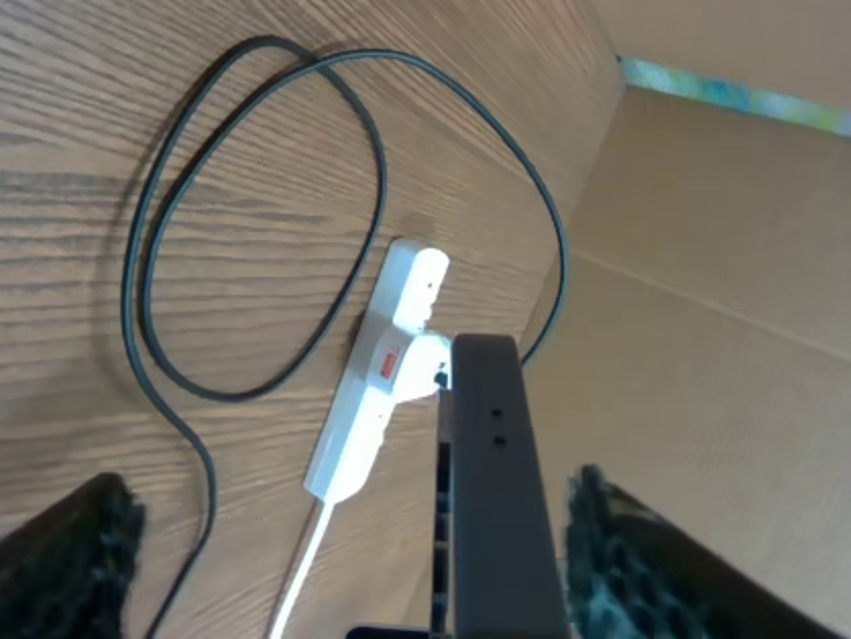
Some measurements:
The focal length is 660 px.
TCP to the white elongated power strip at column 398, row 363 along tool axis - 12.0 inches
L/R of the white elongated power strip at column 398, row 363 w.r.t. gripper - right
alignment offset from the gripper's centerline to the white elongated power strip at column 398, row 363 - right: 1.0 inches; down: 7.1 inches
